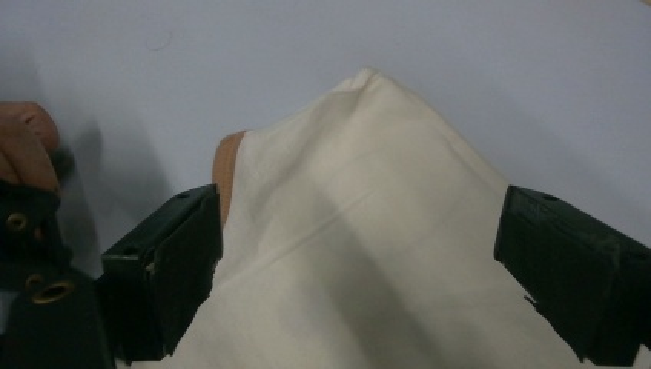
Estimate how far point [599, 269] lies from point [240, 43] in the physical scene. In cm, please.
21.9

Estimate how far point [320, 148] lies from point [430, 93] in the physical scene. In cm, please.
6.7

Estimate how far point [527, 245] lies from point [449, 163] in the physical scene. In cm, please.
8.5

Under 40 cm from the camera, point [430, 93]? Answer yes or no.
Yes

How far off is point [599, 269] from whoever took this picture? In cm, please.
6.3

